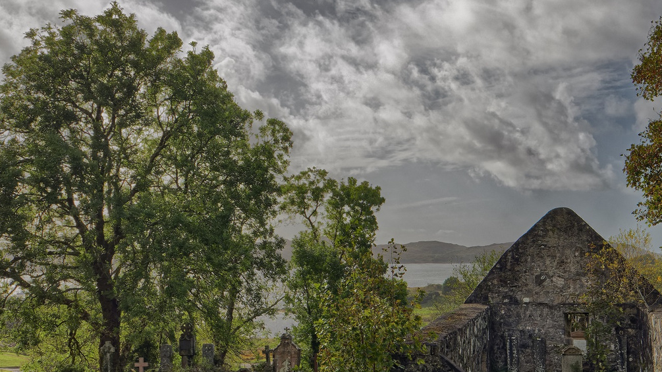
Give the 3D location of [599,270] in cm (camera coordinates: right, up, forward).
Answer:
(931, -294, 1916)

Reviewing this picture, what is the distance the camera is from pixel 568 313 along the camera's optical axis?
760 inches

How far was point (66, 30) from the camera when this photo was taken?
73.7 feet

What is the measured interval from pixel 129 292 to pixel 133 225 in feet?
7.77

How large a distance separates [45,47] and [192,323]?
11.6 m

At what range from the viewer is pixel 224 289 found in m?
24.4

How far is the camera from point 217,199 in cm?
2371

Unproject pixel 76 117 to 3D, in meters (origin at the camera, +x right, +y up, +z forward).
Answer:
(-9.22, 2.51, 22.95)

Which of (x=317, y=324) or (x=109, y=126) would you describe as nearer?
(x=317, y=324)

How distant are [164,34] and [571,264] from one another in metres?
18.0

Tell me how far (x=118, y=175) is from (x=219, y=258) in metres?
5.19

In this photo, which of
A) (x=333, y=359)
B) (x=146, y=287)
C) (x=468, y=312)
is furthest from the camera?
(x=146, y=287)

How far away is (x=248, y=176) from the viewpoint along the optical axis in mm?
24751

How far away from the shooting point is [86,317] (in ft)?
76.8

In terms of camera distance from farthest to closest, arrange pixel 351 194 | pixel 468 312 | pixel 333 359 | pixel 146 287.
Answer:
pixel 351 194, pixel 146 287, pixel 468 312, pixel 333 359

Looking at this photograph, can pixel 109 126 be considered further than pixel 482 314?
Yes

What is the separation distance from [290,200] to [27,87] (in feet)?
36.8

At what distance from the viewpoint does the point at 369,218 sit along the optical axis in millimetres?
25552

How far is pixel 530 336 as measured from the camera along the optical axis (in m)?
19.7

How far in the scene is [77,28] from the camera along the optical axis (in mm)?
22722

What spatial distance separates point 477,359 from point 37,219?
16371 mm

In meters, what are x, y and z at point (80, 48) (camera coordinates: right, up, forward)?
(-8.99, 5.00, 22.69)
